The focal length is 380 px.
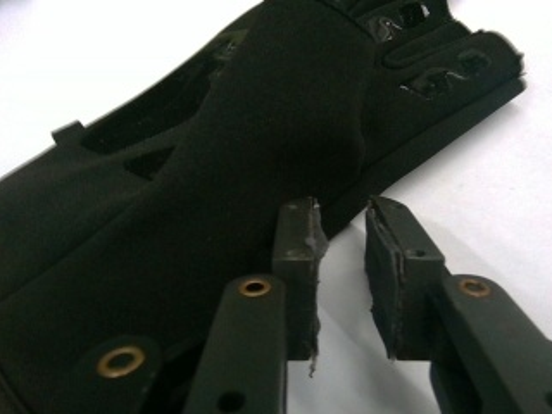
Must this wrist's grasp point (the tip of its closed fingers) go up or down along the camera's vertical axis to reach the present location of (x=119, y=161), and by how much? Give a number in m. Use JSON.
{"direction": "up", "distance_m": 0.022}

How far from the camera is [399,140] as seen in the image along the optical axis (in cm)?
11.2

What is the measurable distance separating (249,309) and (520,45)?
0.157 metres

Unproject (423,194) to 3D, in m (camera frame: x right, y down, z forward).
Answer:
(0.049, -0.004, 0.120)

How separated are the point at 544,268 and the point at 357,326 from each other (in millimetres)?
59

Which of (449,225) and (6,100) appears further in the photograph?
(6,100)

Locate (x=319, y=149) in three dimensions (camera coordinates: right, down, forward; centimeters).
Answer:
(1.2, -1.6, 10.2)

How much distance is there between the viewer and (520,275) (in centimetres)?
10.7

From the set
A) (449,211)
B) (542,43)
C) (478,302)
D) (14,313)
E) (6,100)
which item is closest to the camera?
(478,302)

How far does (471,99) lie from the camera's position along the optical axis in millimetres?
114

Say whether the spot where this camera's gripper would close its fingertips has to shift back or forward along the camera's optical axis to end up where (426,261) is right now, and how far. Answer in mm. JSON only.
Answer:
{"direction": "back", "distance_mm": 42}

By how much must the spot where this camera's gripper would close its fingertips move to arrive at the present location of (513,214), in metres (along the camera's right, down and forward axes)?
(0.058, -0.004, 0.004)

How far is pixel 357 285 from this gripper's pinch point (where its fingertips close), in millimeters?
19

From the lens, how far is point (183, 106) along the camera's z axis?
0.149 meters

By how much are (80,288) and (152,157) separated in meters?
0.049

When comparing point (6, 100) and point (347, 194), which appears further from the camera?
point (6, 100)

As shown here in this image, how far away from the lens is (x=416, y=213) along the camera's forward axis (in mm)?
121

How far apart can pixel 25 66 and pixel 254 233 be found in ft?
0.517

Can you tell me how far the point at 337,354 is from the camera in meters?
0.106

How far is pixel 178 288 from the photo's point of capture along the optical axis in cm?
9.7

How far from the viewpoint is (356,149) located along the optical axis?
10.6cm

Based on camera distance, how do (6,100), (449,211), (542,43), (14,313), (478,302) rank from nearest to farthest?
(478,302) → (14,313) → (449,211) → (542,43) → (6,100)

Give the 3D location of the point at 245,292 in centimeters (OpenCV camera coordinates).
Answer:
(-0.5, 1.6, 6.9)

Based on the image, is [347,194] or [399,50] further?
[399,50]

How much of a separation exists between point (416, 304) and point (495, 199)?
0.227 feet

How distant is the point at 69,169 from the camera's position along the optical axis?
132mm

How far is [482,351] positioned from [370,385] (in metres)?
0.058
